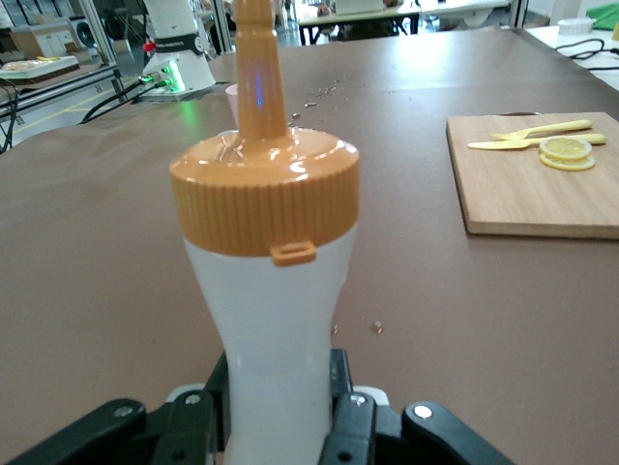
[request] Depth order question: does the spot at pixel 140,129 come after the spot at pixel 360,263 going away from the camera? Answer yes or no.
[reply] yes
[request] How much more distant than the spot at pixel 475,326 is the spot at pixel 542,58 (cm)?
[reply] roughly 67.9 centimeters
[request] For this image, determine the depth of the spot at pixel 395,120. Report lengths in cm.
[reply] roughly 70.4 centimeters
